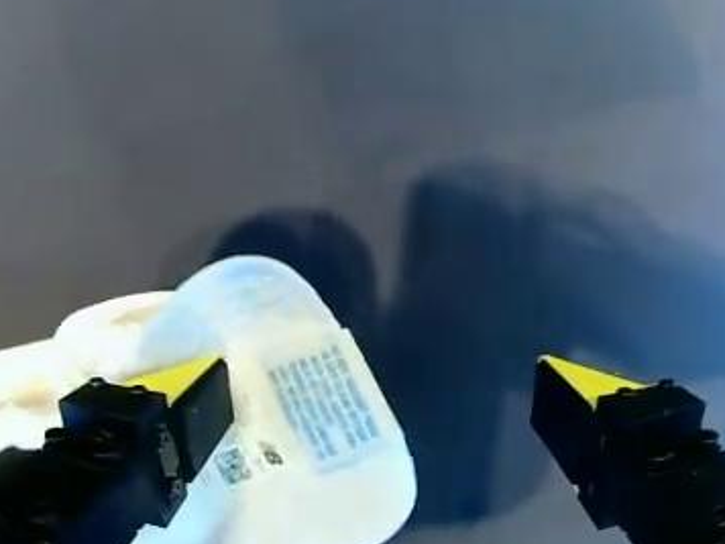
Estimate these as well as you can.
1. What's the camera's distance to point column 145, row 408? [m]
0.074 m.
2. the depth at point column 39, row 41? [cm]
14.9 cm.
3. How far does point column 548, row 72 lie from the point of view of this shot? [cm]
22.5 cm.
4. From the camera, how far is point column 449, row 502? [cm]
19.4 cm.
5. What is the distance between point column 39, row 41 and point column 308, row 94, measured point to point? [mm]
150 mm.
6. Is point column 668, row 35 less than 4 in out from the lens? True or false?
False.
